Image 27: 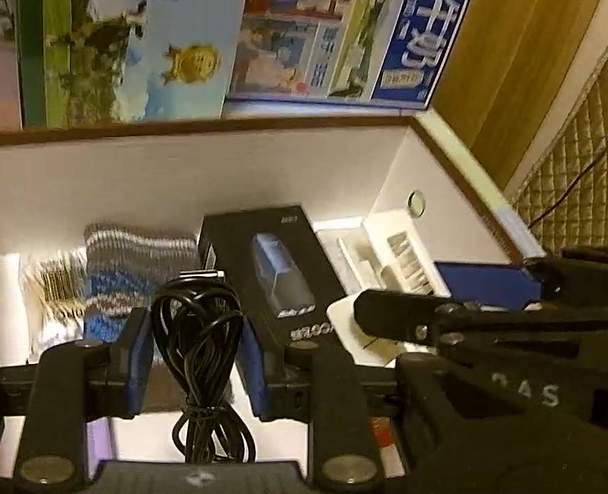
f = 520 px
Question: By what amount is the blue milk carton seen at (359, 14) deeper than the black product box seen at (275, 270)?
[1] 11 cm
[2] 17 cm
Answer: 2

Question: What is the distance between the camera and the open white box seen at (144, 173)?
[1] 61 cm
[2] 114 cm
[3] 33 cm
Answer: 3

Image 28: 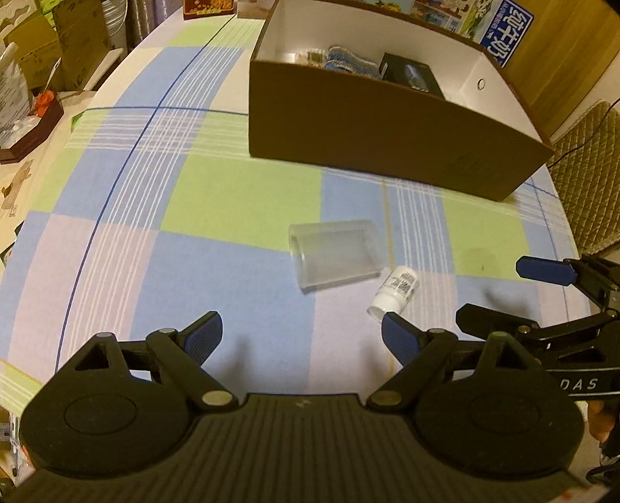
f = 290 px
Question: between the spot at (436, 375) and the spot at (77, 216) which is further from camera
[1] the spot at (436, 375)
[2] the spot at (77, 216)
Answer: 2

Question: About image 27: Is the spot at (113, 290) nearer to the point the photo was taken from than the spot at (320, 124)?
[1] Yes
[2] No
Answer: 1

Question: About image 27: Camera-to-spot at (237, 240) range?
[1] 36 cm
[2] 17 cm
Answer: 1

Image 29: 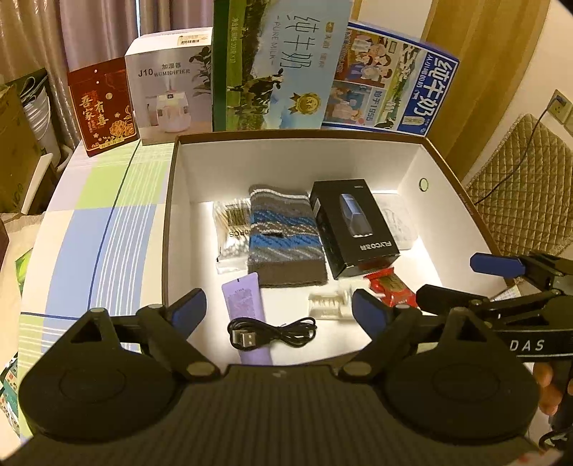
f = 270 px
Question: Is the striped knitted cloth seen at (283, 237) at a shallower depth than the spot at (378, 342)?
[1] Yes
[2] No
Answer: 2

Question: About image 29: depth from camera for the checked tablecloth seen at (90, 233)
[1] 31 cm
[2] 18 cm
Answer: 1

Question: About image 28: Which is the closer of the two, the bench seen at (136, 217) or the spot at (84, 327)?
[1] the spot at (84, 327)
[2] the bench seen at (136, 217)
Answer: 1

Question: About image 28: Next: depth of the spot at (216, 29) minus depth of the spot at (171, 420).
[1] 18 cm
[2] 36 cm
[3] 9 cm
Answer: 2

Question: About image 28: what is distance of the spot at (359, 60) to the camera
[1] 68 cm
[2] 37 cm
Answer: 2

